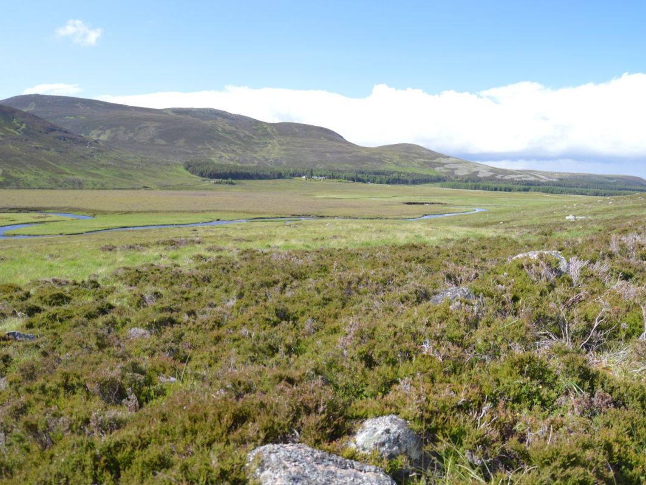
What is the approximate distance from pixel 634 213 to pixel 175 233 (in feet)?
173

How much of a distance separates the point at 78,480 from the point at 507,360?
622 centimetres

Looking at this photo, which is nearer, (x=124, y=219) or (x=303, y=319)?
(x=303, y=319)

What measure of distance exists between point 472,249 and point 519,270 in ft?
24.3

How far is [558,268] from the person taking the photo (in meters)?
10.0

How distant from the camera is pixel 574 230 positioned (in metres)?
24.0

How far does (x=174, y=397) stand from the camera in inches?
221

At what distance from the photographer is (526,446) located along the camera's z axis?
457 cm

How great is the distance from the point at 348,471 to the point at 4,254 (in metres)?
30.4

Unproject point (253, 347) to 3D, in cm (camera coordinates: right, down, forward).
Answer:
(-154, 232, 804)

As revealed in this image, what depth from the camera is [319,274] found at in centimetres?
1376

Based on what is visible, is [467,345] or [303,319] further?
[303,319]

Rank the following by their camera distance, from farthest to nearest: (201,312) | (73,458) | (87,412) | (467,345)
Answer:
1. (201,312)
2. (467,345)
3. (87,412)
4. (73,458)

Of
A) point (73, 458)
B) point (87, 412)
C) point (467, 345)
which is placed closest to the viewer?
point (73, 458)

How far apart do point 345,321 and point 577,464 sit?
5210 millimetres

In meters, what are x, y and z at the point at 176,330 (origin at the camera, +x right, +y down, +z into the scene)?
(-3.75, 2.27, 9.31)

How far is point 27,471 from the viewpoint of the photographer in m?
4.36

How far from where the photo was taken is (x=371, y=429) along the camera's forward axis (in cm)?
467

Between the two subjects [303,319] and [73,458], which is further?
[303,319]

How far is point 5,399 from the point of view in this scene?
635cm

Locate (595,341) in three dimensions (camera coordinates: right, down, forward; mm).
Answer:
(5225, 1894, 7128)

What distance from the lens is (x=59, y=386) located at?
654 centimetres

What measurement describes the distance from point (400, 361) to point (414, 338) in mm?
934
